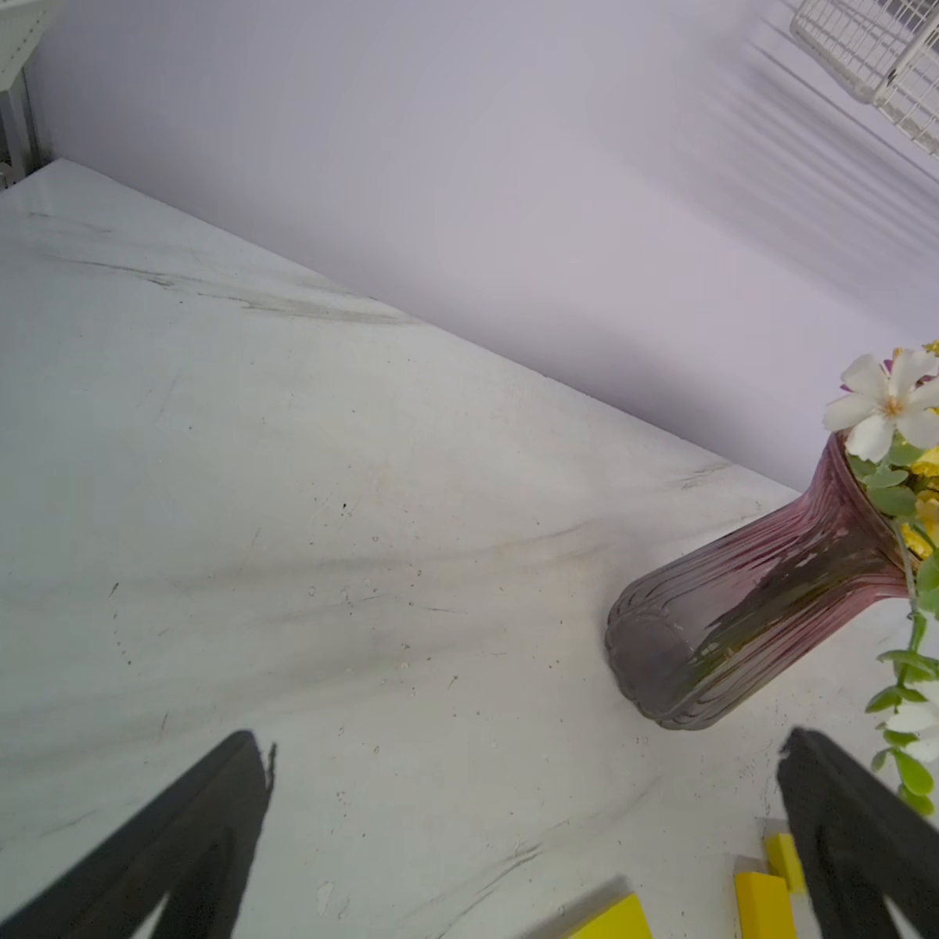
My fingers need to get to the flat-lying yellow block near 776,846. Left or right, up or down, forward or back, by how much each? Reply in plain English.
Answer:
The fingertips need to go 167 millimeters to the right, 294 millimeters down and 149 millimeters forward.
